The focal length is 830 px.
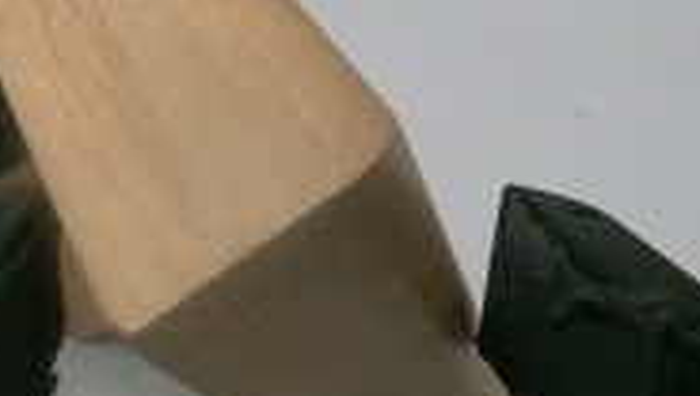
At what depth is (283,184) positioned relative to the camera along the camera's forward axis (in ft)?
0.22

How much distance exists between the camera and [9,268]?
0.241 ft

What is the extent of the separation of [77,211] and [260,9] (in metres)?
0.03

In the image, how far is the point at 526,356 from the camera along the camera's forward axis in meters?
0.09

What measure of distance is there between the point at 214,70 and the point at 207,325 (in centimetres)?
2.2

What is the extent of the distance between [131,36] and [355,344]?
0.04 m

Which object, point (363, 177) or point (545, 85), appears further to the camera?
point (545, 85)

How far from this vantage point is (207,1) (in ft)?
0.25

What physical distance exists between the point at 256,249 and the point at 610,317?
0.03 meters

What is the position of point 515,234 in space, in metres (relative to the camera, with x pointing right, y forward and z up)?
(0.017, 0.093, -0.004)

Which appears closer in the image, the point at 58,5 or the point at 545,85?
the point at 58,5

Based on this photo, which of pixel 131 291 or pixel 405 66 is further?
pixel 405 66

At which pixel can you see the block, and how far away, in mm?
(226, 188), 67 mm

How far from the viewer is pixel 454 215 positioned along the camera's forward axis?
0.712 feet

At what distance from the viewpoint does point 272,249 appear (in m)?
0.07

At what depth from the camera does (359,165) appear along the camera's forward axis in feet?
0.22

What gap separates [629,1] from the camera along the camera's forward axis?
10.81 inches

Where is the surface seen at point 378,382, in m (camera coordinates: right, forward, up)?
(0.003, 0.086, -0.019)
